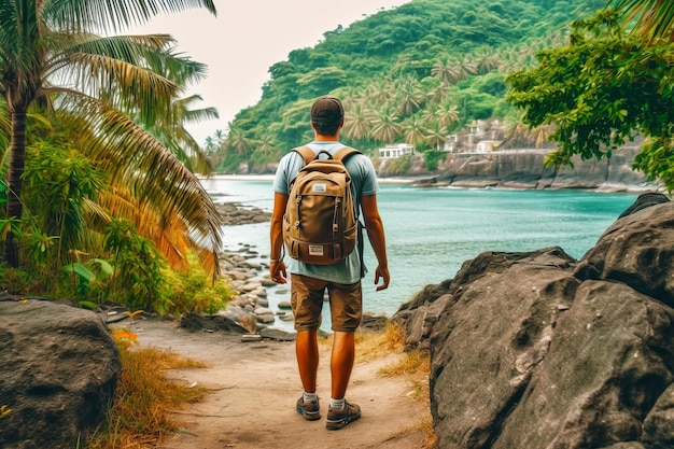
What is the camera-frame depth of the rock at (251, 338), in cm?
929.7
